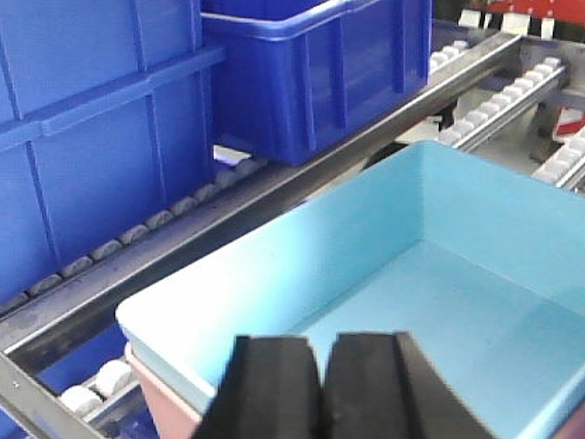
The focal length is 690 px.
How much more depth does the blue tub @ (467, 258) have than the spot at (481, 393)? Measured from the camera, the blue tub @ (467, 258) sits behind the spot at (481, 393) by 12.8cm.
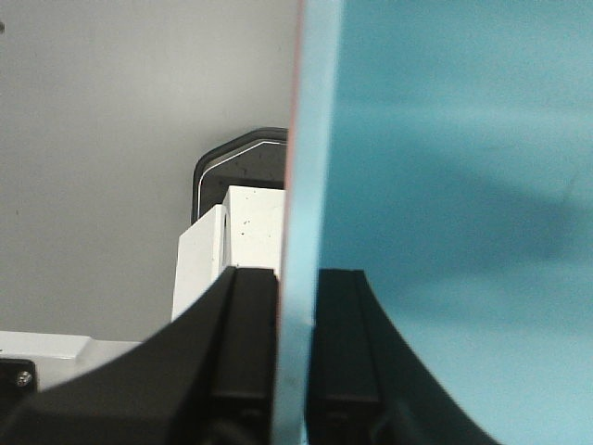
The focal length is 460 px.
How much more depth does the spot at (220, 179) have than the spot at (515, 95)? Measured from the camera, the spot at (220, 179) sits behind the spot at (515, 95) by 70.5cm.
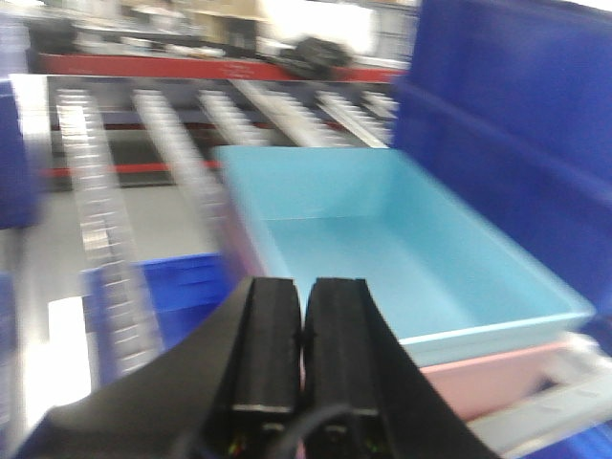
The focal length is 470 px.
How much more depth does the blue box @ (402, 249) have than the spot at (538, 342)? Measured from the camera, the blue box @ (402, 249) sits behind the spot at (538, 342) by 21.7cm.
